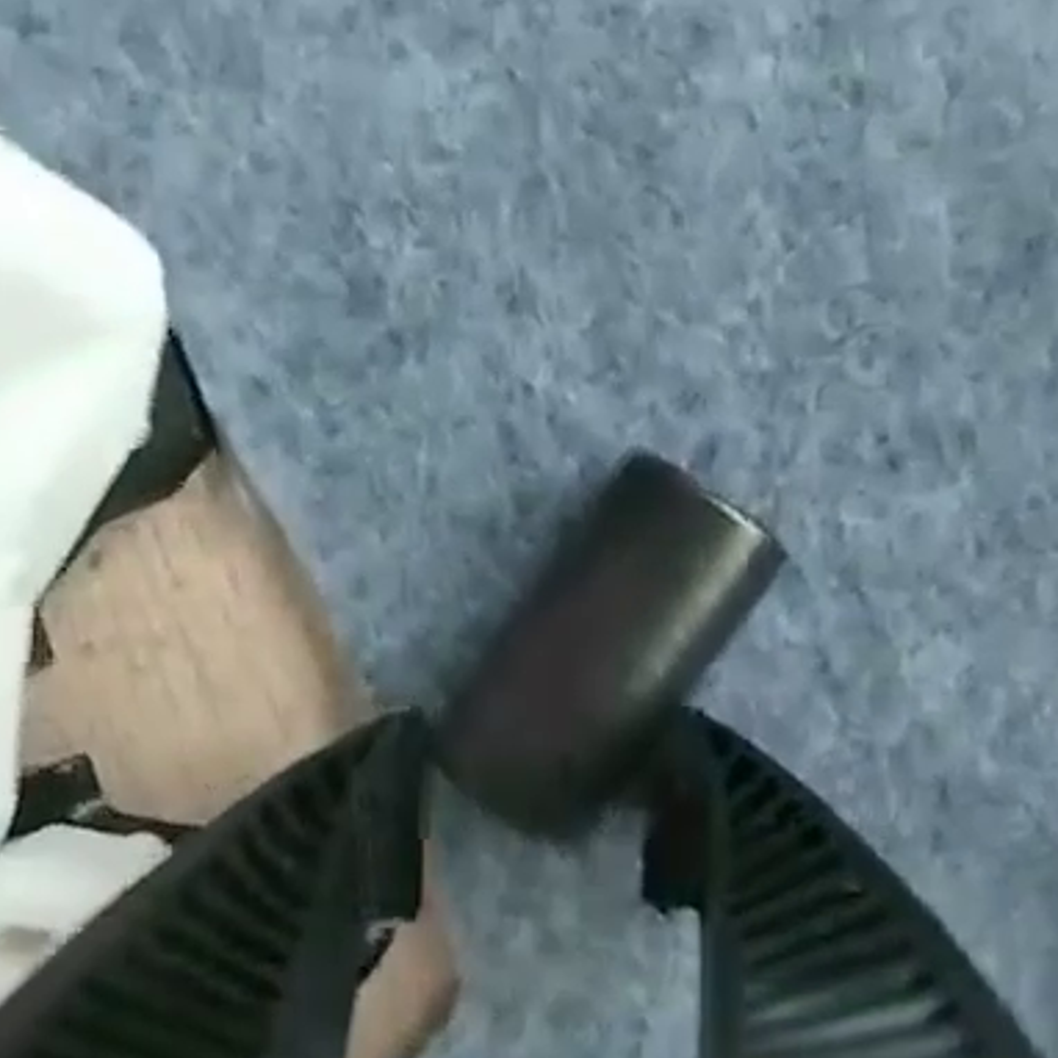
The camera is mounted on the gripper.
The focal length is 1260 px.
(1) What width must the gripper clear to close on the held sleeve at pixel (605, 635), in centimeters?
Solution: Approximately 1.9cm.
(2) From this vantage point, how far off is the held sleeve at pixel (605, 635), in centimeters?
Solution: That's 12.3cm.
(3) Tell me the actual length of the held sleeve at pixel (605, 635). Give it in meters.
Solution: It's about 0.038m long.
